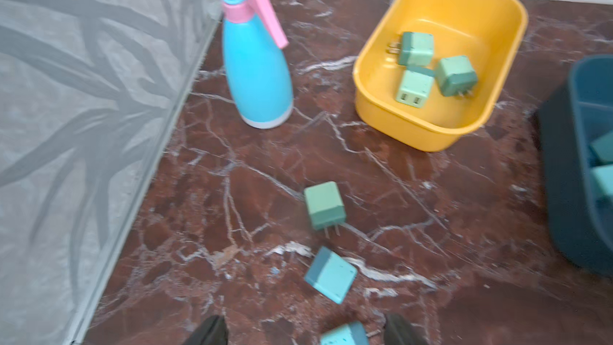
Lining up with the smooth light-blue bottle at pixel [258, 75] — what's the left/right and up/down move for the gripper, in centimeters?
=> Move 5.2 cm left and 6.9 cm up to align with the smooth light-blue bottle at pixel [258, 75].
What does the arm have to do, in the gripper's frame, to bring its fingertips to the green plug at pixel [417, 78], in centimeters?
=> Roughly 15.8 cm right, 6.3 cm up and 30.2 cm forward.
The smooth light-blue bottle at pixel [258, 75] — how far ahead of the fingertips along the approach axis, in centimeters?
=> It's 24.5 cm.
